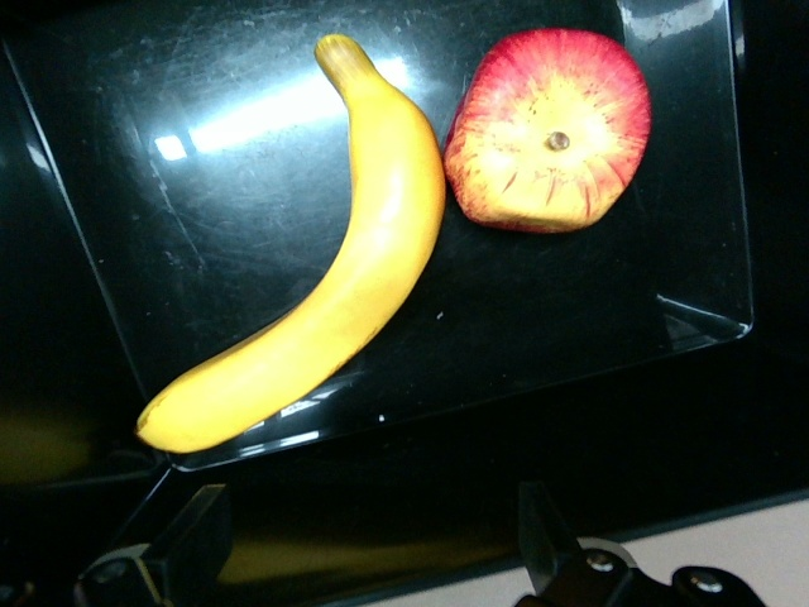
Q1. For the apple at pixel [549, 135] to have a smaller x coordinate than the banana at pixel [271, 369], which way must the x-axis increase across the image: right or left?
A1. left

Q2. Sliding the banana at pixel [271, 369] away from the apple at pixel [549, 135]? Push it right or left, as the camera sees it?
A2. left

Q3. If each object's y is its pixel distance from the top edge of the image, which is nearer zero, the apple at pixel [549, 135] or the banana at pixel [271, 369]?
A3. the apple

